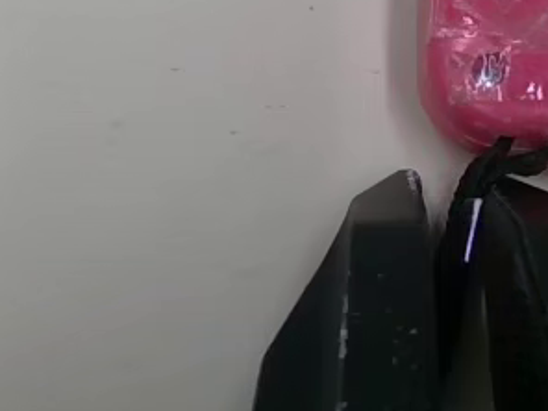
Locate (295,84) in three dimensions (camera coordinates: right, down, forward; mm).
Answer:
(3, -19, 111)

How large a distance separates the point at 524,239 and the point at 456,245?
18 millimetres

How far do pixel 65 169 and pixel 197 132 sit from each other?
19 millimetres

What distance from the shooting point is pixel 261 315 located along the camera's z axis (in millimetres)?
97

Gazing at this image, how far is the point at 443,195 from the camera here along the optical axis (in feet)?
0.332

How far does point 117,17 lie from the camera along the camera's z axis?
0.385 ft

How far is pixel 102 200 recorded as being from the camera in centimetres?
10.5

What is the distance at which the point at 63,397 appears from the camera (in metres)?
0.095

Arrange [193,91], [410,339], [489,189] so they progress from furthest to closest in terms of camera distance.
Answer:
1. [193,91]
2. [489,189]
3. [410,339]

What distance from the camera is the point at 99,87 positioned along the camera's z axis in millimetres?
112

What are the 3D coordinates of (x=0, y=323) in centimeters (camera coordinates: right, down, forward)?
(-3.4, 1.4, 9.9)

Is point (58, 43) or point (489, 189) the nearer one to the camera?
point (489, 189)

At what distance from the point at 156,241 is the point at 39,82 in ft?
0.104

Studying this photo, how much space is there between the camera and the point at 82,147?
108mm

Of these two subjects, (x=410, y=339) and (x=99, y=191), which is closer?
(x=410, y=339)

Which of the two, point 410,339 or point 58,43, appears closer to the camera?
point 410,339

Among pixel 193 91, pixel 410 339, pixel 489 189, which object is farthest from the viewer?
pixel 193 91

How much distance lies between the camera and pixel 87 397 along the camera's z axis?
0.094 meters

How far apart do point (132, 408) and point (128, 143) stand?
37mm

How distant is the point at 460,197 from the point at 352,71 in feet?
0.097

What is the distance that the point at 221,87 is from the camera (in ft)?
0.365

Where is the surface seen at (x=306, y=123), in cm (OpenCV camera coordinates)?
(0.5, -1.2, 10.8)
